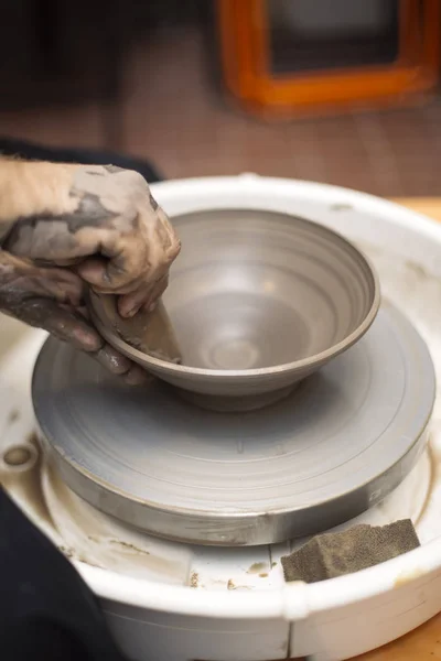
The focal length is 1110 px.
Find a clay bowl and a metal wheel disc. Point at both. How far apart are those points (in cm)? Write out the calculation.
Clay bowl: at (258, 306), depth ≈ 90.8 cm
Metal wheel disc: at (241, 450), depth ≈ 77.3 cm
Offset in the image plane ≈ 10.4 cm
Depth offset = 90.8 - 77.3 = 13.5 cm
Distance = sqrt(offset in the image plane^2 + depth offset^2) = sqrt(10.4^2 + 13.5^2) = 17.0 cm
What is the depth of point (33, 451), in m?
0.85
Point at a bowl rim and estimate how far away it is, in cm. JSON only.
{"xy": [259, 370], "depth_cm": 72.2}
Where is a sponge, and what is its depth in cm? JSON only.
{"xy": [348, 551], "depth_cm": 71.5}
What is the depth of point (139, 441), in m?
0.78
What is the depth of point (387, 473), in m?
0.75
